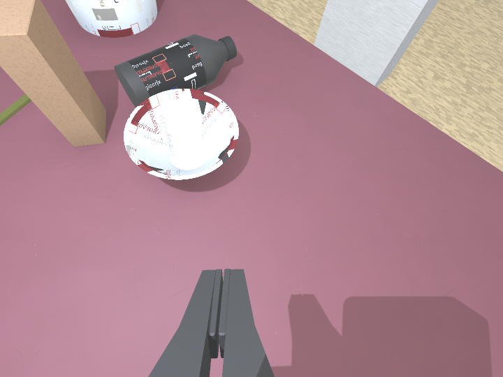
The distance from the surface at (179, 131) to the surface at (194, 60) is 9 cm.
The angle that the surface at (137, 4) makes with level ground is 88°.
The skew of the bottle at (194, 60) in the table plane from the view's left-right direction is 38°.
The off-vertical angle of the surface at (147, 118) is 34°.
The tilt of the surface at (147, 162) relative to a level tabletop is 56°.
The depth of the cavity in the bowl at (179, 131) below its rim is 5 cm.
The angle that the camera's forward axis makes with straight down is 26°.
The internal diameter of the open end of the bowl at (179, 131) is 11 cm.
